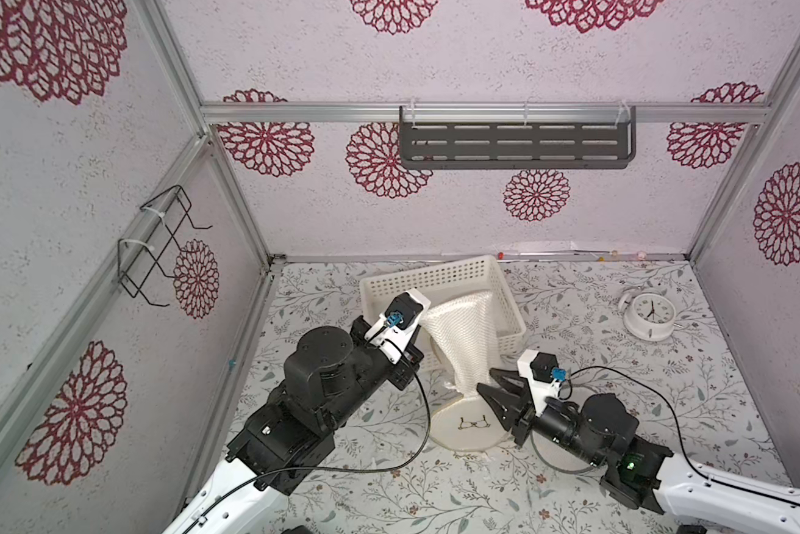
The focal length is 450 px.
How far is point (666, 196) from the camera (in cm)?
114.8
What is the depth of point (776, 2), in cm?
81.7
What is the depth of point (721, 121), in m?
1.001
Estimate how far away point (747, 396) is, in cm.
97.8
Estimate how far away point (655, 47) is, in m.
0.875
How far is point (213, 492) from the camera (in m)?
0.441
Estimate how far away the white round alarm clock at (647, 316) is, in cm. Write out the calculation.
Endpoints: (647, 292), (647, 341)
Real size ≈ 12.1 cm
Size in pixels = 341 - 292 = 49 px
Depth = focal length · real size / size in pixels = 450 · 12.1 / 49 = 111.1 cm
